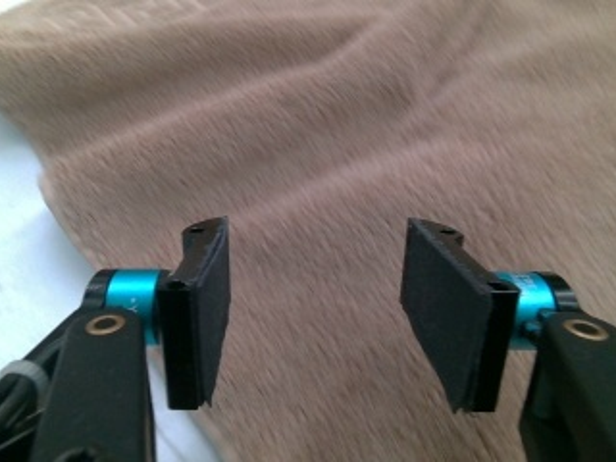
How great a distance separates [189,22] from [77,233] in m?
0.135

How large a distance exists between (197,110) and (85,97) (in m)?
0.058

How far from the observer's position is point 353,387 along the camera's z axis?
0.145 meters

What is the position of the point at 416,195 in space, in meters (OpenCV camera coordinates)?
(0.046, -0.015, 0.181)

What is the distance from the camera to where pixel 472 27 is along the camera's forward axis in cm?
24.2

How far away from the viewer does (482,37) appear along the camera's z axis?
242mm

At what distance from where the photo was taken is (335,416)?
13.9 cm

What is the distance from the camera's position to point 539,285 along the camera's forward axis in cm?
8.3

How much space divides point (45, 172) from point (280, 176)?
10.3 cm

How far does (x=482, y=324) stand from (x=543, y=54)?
0.222m

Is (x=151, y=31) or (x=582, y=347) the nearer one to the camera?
(x=582, y=347)

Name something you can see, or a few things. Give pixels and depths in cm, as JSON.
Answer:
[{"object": "towel", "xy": [351, 145], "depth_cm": 19.7}, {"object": "mat", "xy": [239, 166], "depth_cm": 18.6}]

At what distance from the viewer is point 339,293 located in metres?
0.163

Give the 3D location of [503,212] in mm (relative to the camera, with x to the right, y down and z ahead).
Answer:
(80, -8, 179)

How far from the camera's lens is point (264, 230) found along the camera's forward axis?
0.174m

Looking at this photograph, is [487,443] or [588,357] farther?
[487,443]

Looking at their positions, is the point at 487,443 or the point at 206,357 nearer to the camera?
the point at 206,357

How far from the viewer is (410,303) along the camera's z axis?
108 millimetres
